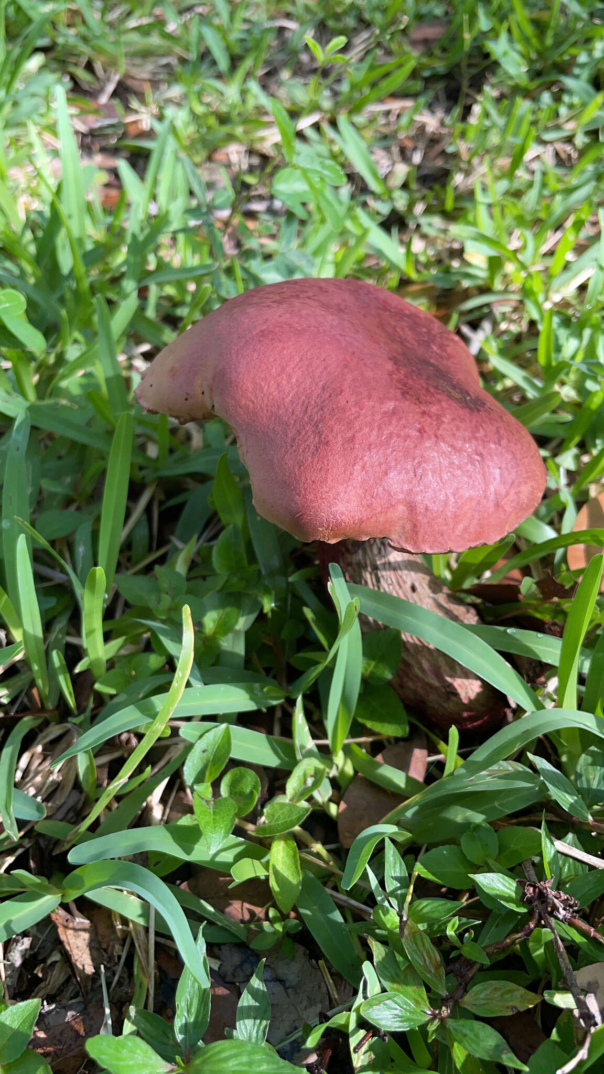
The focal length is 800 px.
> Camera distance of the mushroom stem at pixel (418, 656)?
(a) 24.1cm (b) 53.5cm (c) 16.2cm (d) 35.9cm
a
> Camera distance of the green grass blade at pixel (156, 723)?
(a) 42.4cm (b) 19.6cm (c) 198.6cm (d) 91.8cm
b
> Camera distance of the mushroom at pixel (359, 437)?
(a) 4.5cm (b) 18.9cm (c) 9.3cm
b
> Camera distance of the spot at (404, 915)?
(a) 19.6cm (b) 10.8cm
a
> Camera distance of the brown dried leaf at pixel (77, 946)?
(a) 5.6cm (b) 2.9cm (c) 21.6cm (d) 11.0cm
c
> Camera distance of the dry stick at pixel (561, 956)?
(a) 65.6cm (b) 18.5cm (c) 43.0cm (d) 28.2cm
b
